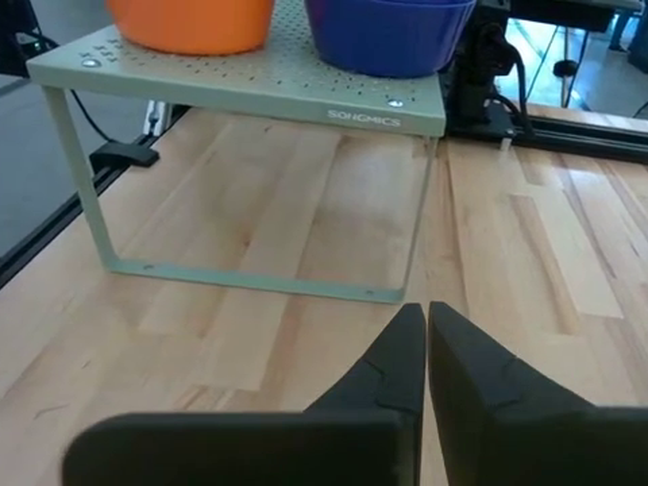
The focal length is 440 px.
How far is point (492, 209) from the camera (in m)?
0.471
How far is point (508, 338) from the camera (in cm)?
33.3
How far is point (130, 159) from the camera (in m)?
0.450
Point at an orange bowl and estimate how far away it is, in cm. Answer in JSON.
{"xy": [196, 27], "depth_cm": 26.5}
